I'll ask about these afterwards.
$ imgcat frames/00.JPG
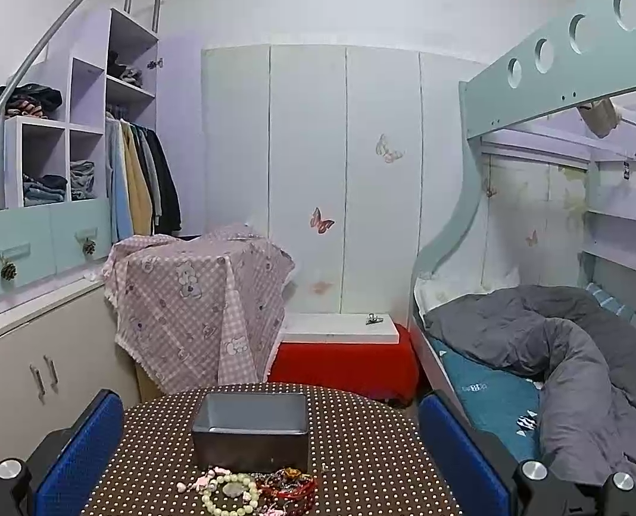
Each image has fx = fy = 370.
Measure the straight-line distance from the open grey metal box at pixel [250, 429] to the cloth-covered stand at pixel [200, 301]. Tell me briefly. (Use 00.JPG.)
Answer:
roughly 0.87 metres
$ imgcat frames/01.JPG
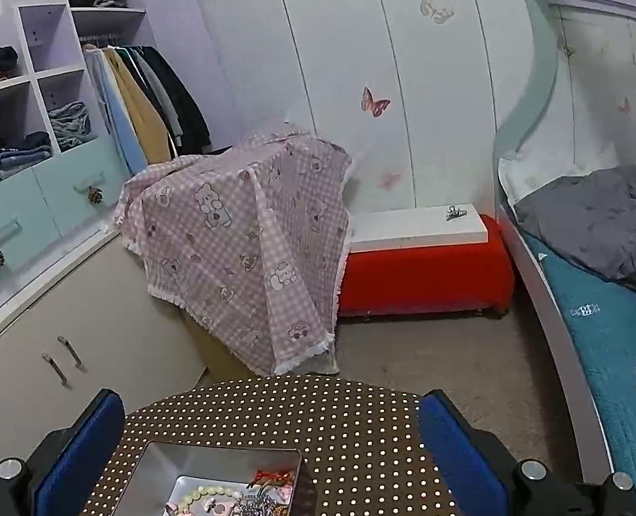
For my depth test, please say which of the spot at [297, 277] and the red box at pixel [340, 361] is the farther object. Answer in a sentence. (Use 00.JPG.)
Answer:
That would be the spot at [297, 277].
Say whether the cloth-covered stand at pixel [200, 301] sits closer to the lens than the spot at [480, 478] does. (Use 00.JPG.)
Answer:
no
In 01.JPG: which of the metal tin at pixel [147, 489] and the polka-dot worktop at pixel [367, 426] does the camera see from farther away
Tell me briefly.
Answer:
The polka-dot worktop, by depth.
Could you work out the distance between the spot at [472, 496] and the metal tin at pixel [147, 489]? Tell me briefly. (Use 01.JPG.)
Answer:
Looks like 0.29 metres.
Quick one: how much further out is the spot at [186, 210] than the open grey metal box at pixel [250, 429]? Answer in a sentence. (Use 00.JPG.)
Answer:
The spot at [186, 210] is farther by 1.39 metres.
